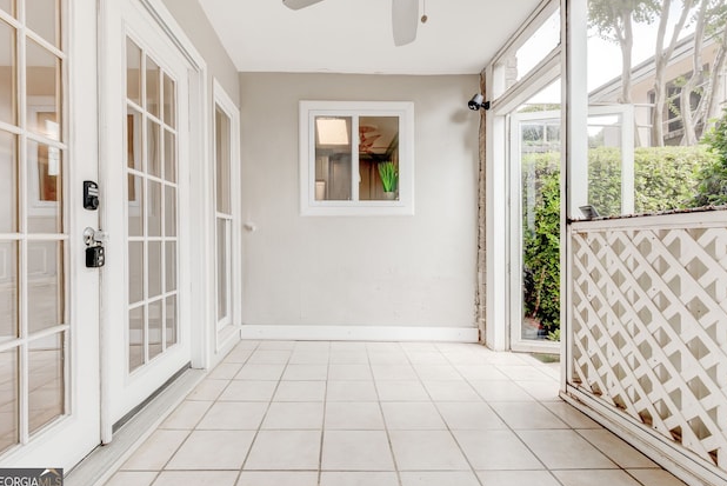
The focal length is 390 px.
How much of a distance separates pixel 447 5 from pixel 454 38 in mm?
450

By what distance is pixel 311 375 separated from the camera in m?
2.79

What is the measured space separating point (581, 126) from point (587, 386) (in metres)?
1.49

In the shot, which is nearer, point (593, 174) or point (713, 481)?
point (713, 481)

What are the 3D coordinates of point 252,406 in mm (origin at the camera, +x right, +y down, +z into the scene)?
(-639, 940, 2262)

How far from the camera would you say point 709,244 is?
59.4 inches

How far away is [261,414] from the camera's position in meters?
2.15

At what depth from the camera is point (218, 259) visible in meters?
3.32

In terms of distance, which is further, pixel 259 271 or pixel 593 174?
pixel 259 271

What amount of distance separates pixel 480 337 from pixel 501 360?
522 millimetres

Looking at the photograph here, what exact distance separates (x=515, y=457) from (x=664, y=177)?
1.61 metres

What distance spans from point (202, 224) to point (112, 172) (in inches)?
39.5

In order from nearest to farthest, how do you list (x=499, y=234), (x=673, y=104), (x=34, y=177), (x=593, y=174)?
1. (x=34, y=177)
2. (x=673, y=104)
3. (x=593, y=174)
4. (x=499, y=234)

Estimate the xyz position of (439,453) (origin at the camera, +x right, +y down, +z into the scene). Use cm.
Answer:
(34, 95, 177)

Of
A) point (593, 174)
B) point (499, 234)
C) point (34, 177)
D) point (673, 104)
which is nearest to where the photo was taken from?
point (34, 177)

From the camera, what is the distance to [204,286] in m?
2.73

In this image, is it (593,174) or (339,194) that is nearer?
(593,174)

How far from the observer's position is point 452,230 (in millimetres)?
3770

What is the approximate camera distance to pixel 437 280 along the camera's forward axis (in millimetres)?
3772

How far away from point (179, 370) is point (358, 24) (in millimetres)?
2728

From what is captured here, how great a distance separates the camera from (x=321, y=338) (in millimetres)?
3758

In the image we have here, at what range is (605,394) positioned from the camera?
2078 mm

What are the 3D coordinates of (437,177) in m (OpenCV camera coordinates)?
(0.70, -0.63, 3.76)
